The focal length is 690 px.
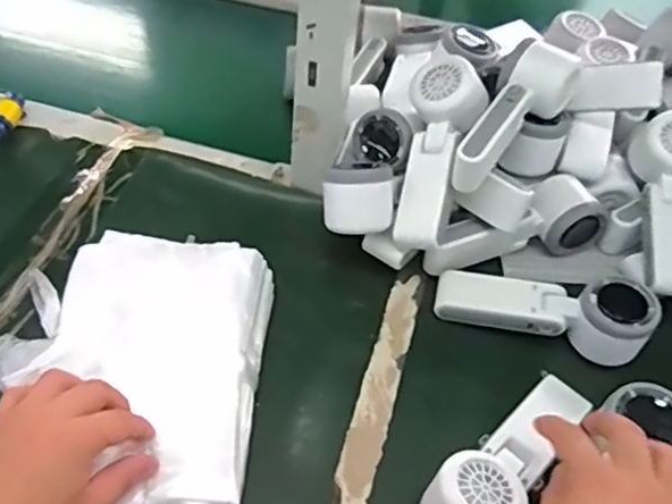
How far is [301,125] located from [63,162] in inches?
9.84

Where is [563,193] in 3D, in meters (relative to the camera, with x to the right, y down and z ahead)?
(0.205, -0.053, 0.631)

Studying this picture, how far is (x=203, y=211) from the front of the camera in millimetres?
636

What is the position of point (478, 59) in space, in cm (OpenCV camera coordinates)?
(13.8, -18.7, 67.6)

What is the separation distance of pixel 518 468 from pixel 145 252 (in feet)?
1.075

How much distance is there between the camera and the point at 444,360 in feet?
1.832

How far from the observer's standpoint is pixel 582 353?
574mm

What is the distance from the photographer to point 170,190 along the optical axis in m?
0.644

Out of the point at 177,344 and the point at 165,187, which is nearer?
the point at 177,344

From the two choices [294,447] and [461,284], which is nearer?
[294,447]

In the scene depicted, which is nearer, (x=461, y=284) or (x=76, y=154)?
(x=461, y=284)

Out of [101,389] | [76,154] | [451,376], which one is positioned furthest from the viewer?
[76,154]

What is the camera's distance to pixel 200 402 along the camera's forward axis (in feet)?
1.546

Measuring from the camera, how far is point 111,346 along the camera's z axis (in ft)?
1.541

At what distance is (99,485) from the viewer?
398 mm

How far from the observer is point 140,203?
0.637m

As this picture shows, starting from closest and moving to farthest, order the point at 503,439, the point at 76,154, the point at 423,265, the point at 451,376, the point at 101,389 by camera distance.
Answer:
the point at 101,389 → the point at 503,439 → the point at 451,376 → the point at 423,265 → the point at 76,154

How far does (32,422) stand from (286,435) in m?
0.189

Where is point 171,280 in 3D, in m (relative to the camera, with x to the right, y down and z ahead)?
(-0.130, 0.023, 0.536)

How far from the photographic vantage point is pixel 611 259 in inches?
25.31

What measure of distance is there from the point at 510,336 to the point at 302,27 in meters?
0.300

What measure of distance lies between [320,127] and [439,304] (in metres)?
0.184

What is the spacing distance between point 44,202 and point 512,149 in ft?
1.437
